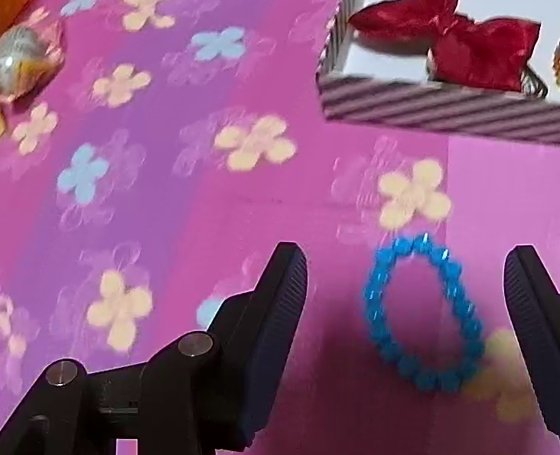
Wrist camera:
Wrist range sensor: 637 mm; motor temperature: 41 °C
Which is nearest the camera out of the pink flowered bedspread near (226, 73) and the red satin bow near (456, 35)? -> The red satin bow is closer to the camera.
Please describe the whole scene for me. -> A bright pink and purple cloth with pale yellow and light blue flowers fills the view, and a loop of shiny blue beads lies on it near the black gripper fingers. At the top right is a shallow box with striped sides holding a dark red bow. Something in a shiny, see-through wrapping is partly visible at the top left.
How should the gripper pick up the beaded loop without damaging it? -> Gently, pinching a few beads without pulling.
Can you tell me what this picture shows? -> A robot gripper is reaching over a pink and purple flowered cloth with a blue beaded bracelet on it and a striped box holding a red bow nearby.
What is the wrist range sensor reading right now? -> 637 mm
